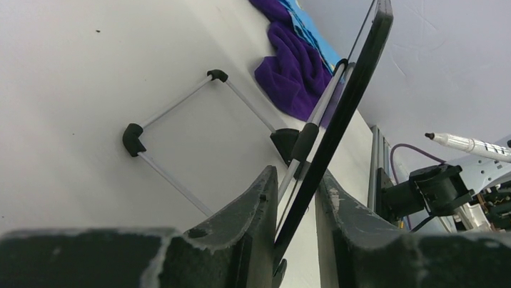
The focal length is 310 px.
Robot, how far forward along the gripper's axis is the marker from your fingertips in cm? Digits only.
3.4
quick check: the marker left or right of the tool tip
right
